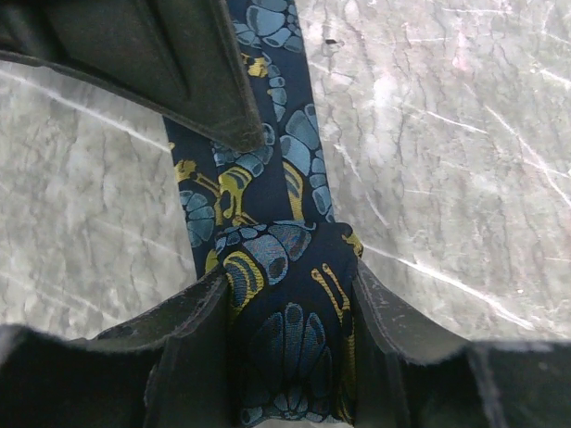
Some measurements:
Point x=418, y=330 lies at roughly 7.7 cm from the camera.
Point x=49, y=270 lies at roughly 17.7 cm from the camera.
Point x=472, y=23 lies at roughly 20.9 cm from the camera.
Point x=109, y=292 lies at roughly 17.4 cm from the camera.
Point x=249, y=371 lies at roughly 11.7 cm from the camera.
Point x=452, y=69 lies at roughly 20.2 cm from the camera.
